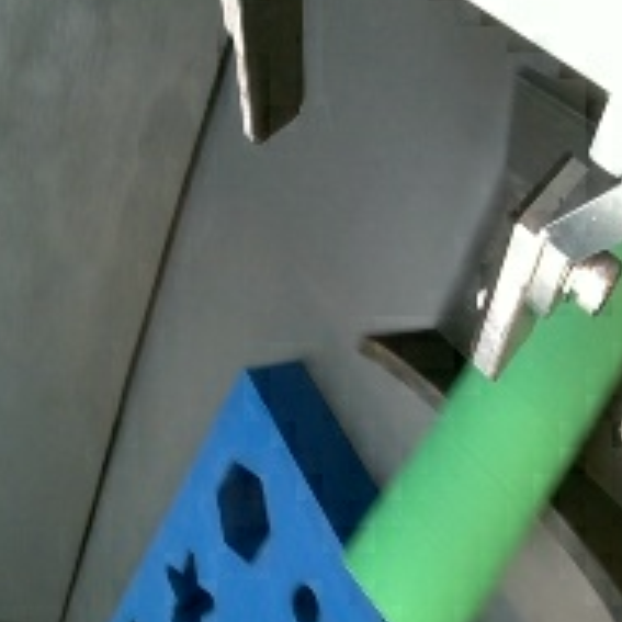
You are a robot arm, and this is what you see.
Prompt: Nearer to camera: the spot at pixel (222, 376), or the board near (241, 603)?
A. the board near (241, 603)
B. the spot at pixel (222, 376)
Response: A

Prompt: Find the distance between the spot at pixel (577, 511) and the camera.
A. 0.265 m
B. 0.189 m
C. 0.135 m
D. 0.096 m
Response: B

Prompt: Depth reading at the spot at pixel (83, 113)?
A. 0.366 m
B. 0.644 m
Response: A

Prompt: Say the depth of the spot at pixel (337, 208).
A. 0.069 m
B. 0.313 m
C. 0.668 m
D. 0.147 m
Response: B

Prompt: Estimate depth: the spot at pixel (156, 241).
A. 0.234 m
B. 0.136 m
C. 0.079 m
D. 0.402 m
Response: D

